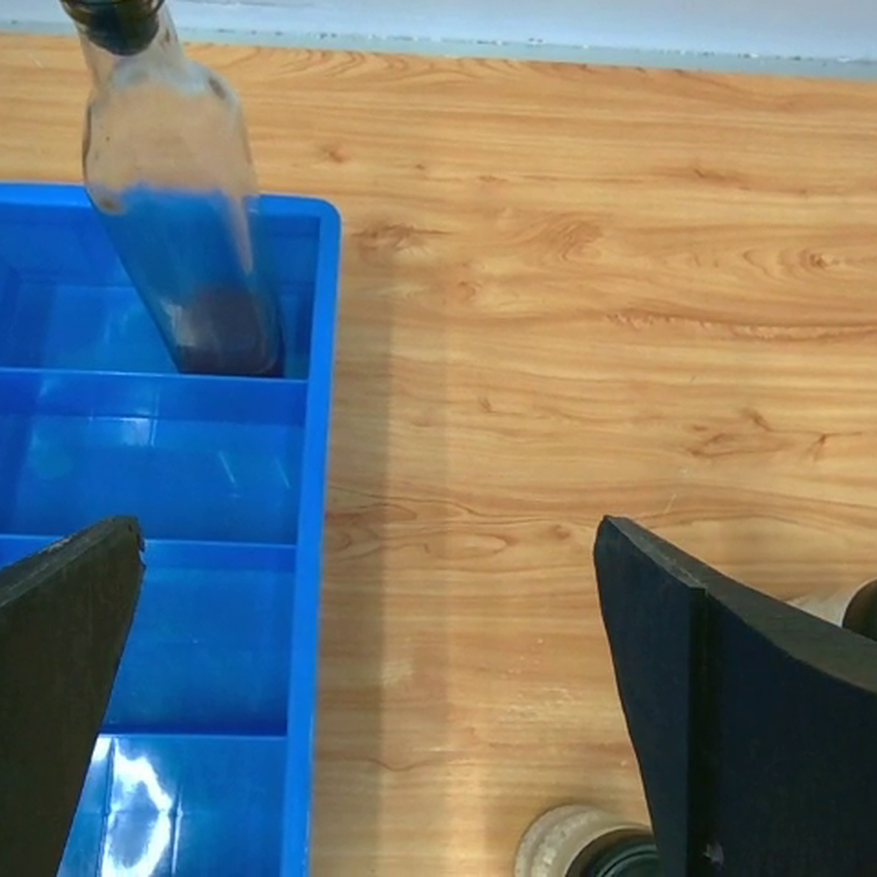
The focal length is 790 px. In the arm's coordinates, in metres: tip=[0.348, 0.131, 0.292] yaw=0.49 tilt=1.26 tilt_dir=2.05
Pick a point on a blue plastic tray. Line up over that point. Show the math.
Blue plastic tray: at (46, 428)
Spot straight below the gripper: (364, 678)
Offset right in the image ≈ -0.177 m
Offset up in the image ≈ 0.129 m
Image right, in the arm's axes = (cos(yaw), sin(yaw)) = (cos(0.49), sin(0.49)) = (0.882, 0.471)
Image up, in the arm's axes = (-sin(yaw), cos(yaw)) = (-0.471, 0.882)
Move = offset right × image right + offset up × image up = -0.177 × (0.882, 0.471) + 0.129 × (-0.471, 0.882) = (-0.217, 0.030) m
Target = tip + move = (0.348, 0.131) + (-0.217, 0.030) = (0.131, 0.161) m
Length of the move = √((-0.217)² + 0.030²) = 0.219 m
Lined up already (within 0.02 m)? 0.219 ≥ 0.02, so no
